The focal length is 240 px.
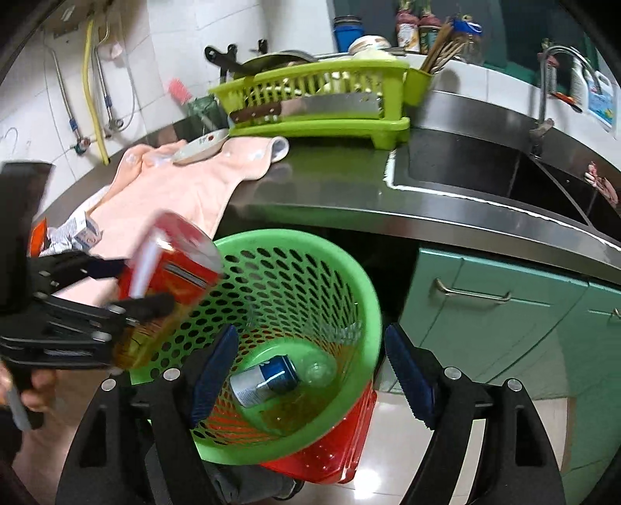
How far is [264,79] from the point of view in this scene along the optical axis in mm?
350

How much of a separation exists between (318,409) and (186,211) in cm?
37.7

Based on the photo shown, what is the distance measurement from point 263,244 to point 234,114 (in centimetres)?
31.8

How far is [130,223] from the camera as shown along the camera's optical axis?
0.333m

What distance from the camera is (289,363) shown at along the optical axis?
0.362 m

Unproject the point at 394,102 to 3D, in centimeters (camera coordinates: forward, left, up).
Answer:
(33.1, -14.9, 28.4)

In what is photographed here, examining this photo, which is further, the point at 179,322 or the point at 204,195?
the point at 204,195

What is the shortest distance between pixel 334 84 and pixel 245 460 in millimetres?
521

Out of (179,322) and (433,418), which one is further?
(179,322)

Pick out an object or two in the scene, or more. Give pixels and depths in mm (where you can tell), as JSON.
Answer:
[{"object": "steel bench", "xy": [349, 187], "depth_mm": 311}, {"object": "clear plastic cup", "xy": [320, 367]}]

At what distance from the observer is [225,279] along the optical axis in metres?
0.332

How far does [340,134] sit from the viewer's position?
413mm

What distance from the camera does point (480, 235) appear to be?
0.740ft

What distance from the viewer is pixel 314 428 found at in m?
0.141

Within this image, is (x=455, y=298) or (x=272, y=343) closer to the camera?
(x=455, y=298)

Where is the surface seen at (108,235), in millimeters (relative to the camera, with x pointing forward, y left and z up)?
(329, 379, 55)

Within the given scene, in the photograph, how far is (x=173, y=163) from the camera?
53.1 centimetres

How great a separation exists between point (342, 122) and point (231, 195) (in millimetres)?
235
